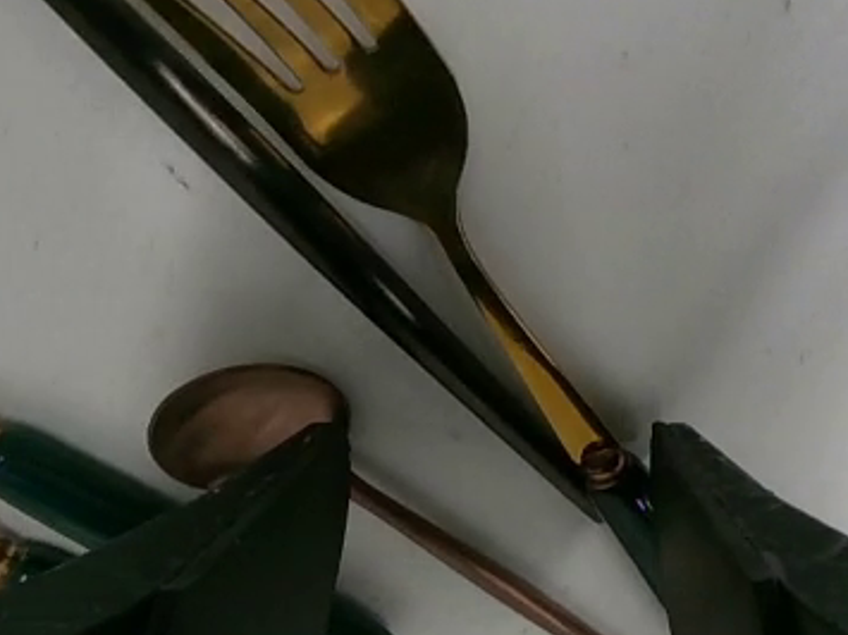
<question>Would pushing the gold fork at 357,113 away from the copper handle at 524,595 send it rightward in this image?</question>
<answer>No</answer>
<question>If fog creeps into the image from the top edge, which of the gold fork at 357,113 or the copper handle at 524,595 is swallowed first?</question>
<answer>The gold fork</answer>
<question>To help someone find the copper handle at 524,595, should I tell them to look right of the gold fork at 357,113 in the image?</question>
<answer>Yes</answer>
